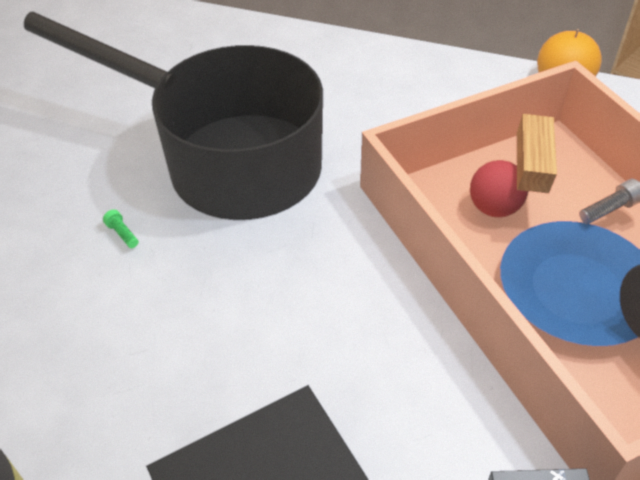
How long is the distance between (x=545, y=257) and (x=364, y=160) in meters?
0.199

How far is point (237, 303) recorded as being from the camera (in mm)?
686

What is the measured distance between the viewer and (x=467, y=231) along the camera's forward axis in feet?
2.417

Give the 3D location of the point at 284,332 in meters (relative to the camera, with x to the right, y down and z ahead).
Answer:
(-0.032, 0.082, 0.664)

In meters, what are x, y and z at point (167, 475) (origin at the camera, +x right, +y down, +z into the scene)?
(-0.108, 0.167, 0.530)

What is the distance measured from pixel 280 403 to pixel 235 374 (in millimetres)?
81

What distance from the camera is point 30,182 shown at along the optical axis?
0.797 meters

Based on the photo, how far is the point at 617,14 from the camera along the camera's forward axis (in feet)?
8.679

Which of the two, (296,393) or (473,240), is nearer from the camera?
(296,393)

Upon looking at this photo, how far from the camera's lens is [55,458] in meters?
0.588

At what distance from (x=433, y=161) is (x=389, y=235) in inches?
4.37

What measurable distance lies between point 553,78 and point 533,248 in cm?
20.3

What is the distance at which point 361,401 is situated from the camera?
617 mm

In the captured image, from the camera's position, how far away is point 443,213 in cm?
75.3

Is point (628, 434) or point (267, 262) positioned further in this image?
point (267, 262)

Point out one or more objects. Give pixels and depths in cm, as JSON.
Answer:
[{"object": "ball", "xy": [497, 189], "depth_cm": 70.8}]

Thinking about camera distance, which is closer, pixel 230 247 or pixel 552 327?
pixel 552 327

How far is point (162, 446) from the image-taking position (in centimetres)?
59.3
